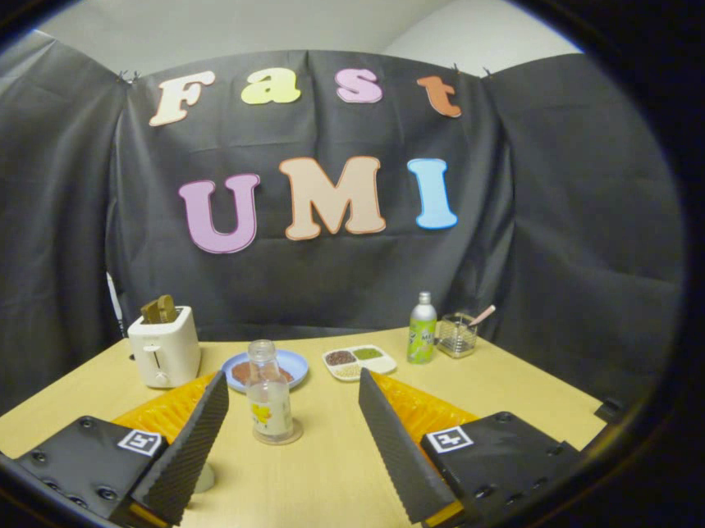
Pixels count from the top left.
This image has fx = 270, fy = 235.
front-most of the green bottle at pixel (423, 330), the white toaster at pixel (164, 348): white toaster
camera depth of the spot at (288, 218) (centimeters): 86.6
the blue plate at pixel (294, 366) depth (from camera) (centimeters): 56.7
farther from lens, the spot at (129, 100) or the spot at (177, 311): spot at (129, 100)
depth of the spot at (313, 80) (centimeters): 83.3
